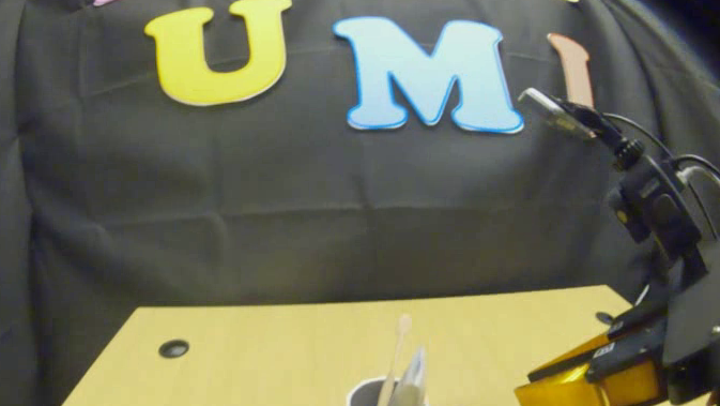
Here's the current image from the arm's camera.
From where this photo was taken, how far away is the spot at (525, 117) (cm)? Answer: Roughly 71.9 centimetres.
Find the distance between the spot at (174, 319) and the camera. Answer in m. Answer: It's about 0.601 metres away.
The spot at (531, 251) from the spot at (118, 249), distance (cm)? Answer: Around 97.2 centimetres, point to point.
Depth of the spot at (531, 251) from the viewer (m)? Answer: The depth is 0.735 metres.
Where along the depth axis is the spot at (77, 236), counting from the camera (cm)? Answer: I'd say 63.9 centimetres.
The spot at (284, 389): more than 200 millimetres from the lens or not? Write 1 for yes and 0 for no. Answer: 1
